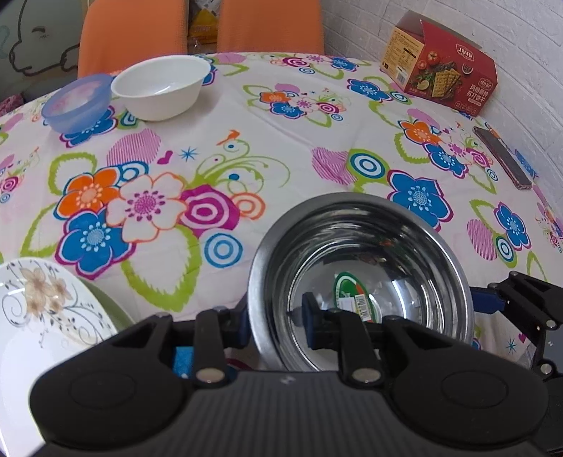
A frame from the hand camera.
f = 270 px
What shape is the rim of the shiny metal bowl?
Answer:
The rim of the metal bowl is round.
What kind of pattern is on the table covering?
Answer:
It has a colourful pattern of flowers, hearts and swirls on a white background.
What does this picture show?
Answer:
A black robotic gripper is at a shiny metal bowl on a table with a colourful flowered covering, with other bowls, a plate, a box and a dark phone-like object around it.
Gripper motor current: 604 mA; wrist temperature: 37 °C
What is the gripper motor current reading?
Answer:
The gripper motor current is 604 mA.
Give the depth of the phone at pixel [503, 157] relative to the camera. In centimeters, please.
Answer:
Around 35.9 cm.
